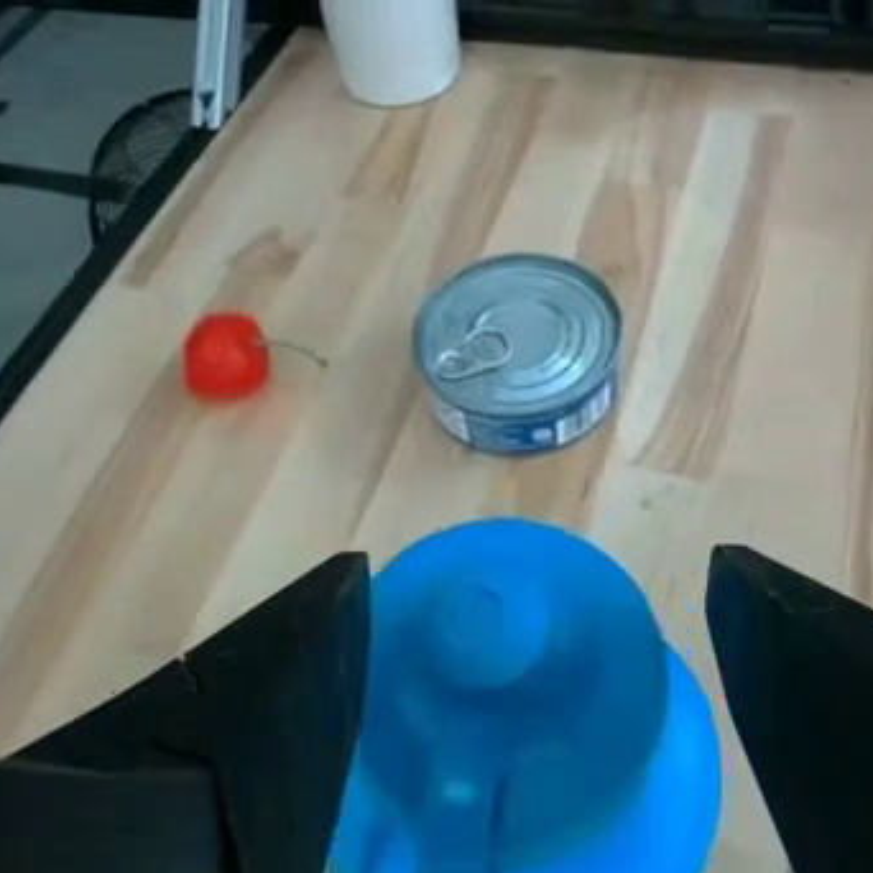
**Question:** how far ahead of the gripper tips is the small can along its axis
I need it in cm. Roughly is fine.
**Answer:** That'd be 24 centimeters.

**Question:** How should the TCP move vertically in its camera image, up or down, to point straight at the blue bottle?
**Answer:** Shift down, then it points at the blue bottle.

